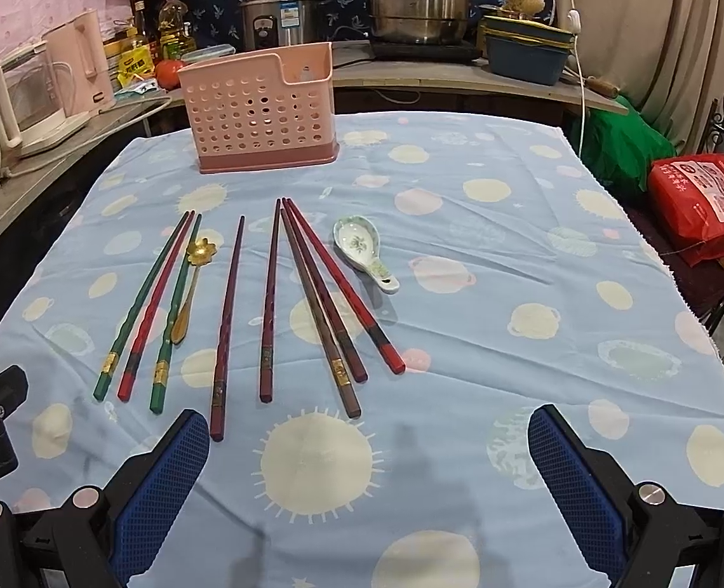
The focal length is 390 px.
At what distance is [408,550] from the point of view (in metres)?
0.160

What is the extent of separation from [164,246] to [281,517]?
288 millimetres

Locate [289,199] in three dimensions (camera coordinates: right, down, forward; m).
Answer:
(-0.075, -0.099, 0.397)

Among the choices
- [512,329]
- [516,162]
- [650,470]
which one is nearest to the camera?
[650,470]

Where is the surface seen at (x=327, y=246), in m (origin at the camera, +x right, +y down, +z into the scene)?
(-0.030, -0.041, 0.337)

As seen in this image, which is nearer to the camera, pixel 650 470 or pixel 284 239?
pixel 650 470

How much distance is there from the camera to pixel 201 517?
0.567 ft

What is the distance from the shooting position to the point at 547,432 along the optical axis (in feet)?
0.319

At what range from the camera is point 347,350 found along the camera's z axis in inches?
9.79

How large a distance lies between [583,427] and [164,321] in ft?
1.001

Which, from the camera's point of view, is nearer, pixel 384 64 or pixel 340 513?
pixel 340 513

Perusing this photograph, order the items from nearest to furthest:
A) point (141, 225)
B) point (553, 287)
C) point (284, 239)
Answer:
point (553, 287) → point (284, 239) → point (141, 225)

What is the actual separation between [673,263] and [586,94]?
0.460m

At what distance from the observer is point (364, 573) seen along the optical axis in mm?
152

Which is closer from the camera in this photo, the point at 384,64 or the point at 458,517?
the point at 458,517

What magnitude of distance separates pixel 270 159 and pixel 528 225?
0.314 metres

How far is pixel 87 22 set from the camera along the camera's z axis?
501mm

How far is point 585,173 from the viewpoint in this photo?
451 mm

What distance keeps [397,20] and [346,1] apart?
1.394 ft

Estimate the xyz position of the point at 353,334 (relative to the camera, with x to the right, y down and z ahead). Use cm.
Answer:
(-0.6, 2.7, 26.3)

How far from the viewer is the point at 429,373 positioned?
0.778ft

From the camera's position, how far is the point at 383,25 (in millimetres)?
831

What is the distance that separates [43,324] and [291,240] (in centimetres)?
26.1
